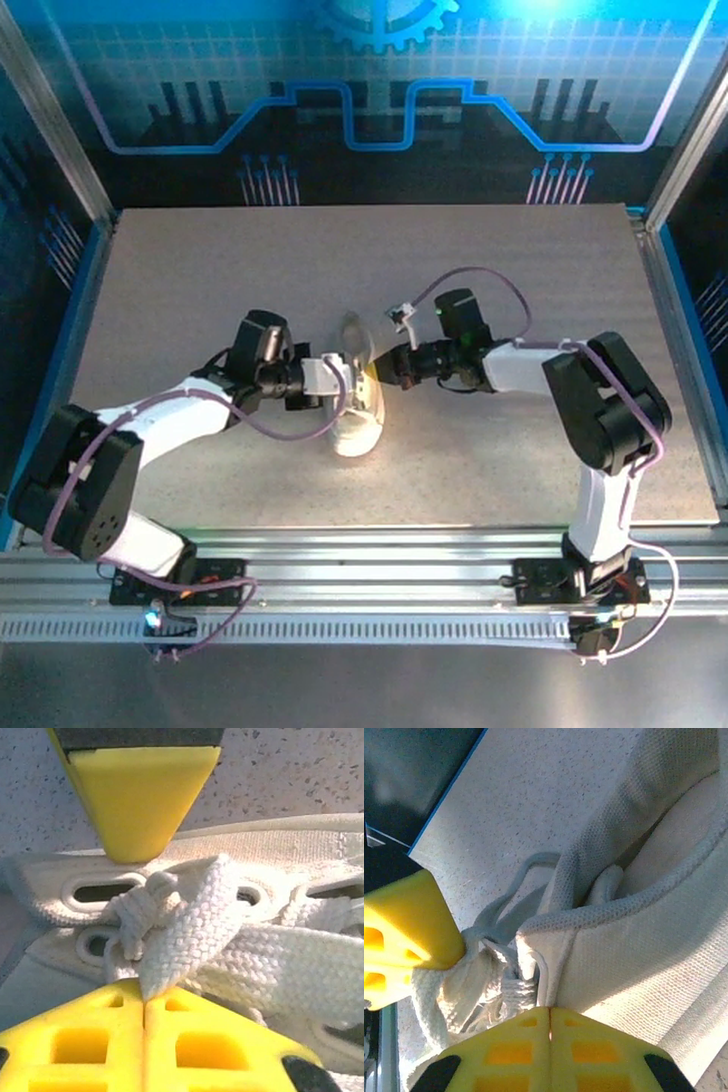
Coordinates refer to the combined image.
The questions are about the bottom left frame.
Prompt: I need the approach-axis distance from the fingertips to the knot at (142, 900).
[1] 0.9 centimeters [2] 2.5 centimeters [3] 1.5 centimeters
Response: 2

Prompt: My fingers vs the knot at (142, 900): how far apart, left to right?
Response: left 0.1 centimeters

